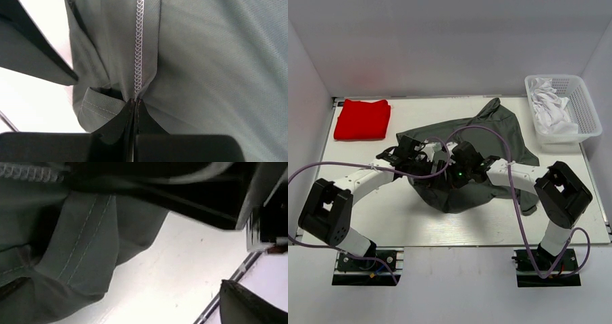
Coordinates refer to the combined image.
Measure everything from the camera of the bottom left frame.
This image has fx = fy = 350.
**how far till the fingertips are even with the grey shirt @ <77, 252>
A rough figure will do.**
About 3 centimeters

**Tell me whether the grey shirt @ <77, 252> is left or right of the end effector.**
Left

